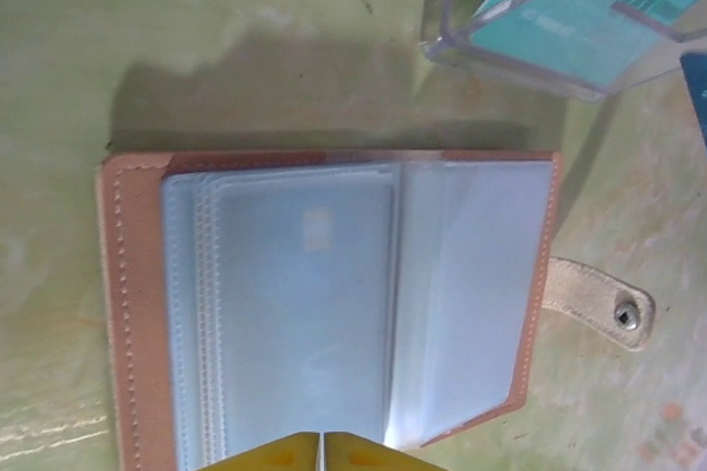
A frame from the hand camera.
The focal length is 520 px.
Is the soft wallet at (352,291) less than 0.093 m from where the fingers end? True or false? true
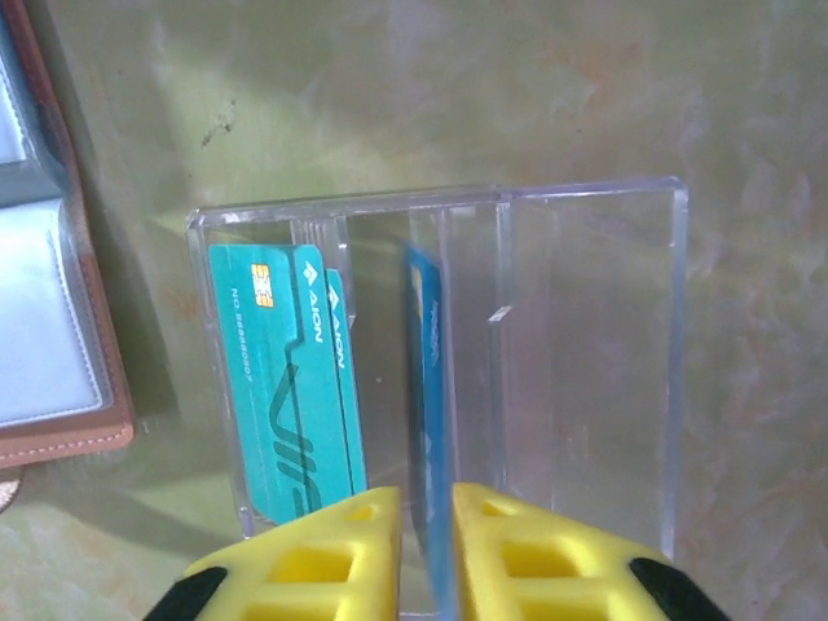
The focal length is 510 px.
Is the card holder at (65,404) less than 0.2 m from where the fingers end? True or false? true
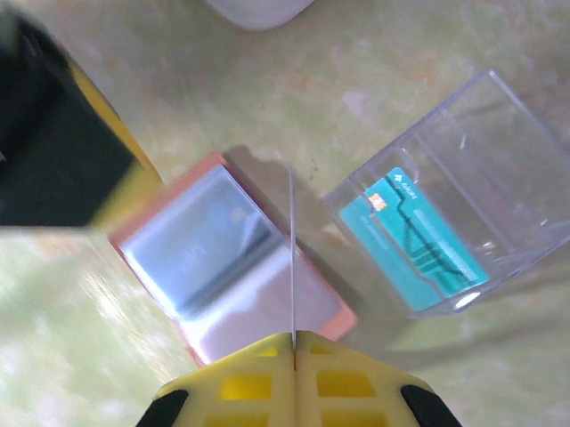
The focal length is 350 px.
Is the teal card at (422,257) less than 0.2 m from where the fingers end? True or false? true
